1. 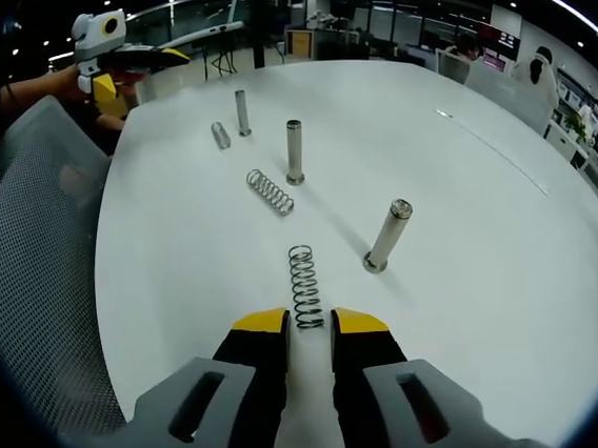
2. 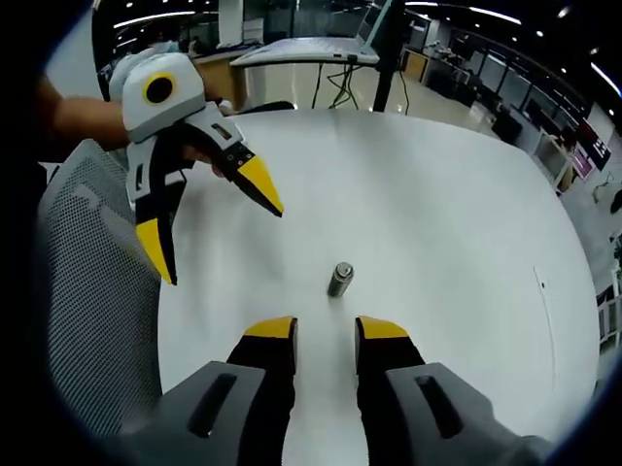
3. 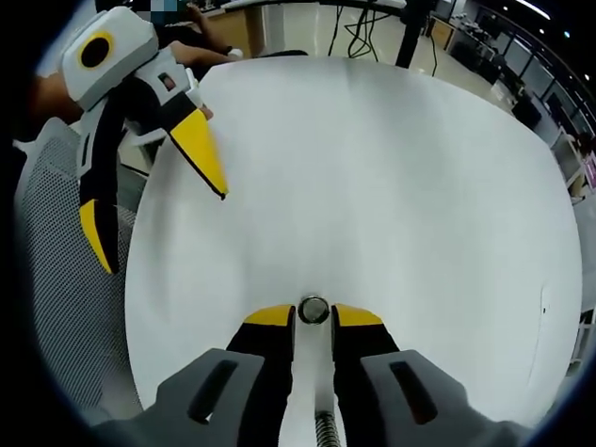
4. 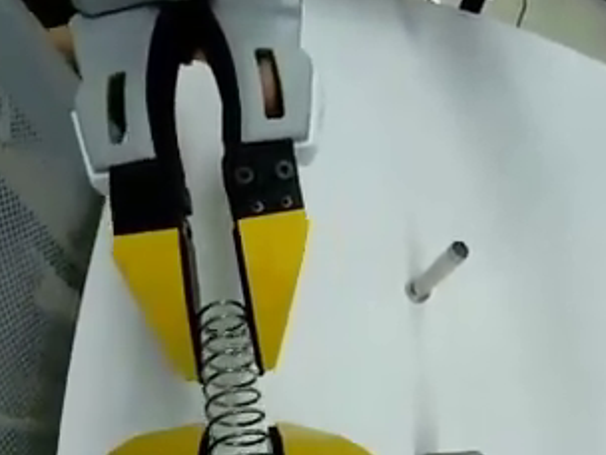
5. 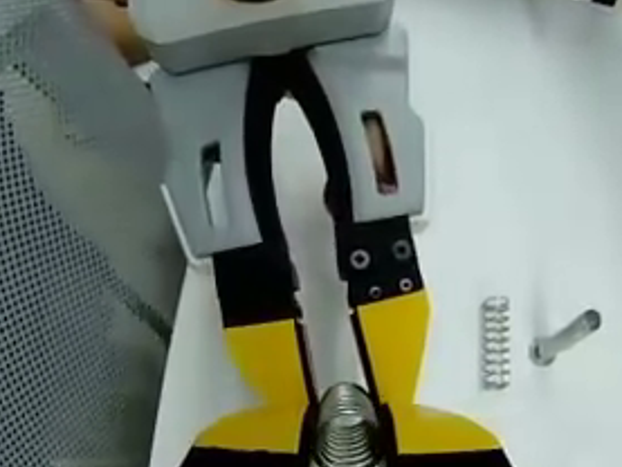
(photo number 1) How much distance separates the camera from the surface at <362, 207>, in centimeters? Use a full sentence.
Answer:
The camera sees the surface at <362, 207> at a depth of 18.0 centimeters.
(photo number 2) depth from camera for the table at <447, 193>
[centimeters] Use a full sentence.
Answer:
Relative to the camera, the table at <447, 193> sits at a depth of 28.9 centimeters.
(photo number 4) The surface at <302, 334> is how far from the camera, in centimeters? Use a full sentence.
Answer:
Measured from the camera, the surface at <302, 334> is 24.0 centimeters away.
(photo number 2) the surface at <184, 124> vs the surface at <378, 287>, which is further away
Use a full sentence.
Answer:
Of the two, the surface at <184, 124> and the surface at <378, 287>, the farther is the surface at <378, 287>.
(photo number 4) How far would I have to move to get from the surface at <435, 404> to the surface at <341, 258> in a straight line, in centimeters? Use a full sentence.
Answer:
A straight line from the surface at <435, 404> to the surface at <341, 258> would be 11.0 centimeters long.
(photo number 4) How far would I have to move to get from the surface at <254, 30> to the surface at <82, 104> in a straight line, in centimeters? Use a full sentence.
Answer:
Measured point to point, the surface at <254, 30> and the surface at <82, 104> are 6.3 centimeters apart.
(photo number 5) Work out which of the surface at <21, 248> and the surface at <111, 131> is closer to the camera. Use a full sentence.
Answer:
Looking at the surface at <21, 248> and the surface at <111, 131>, the camera sits closer to the surface at <21, 248>.
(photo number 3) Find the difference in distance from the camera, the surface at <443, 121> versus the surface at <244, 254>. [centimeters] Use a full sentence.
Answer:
Subtracting the depth of the surface at <244, 254> from that of the surface at <443, 121> gives 5.6 centimeters.
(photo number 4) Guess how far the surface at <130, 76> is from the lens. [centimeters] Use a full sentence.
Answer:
The camera is separated from the surface at <130, 76> by 12.6 centimeters.
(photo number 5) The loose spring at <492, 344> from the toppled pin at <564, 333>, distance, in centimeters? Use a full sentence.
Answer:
Between the loose spring at <492, 344> and the toppled pin at <564, 333>, the distance is 4.6 centimeters.
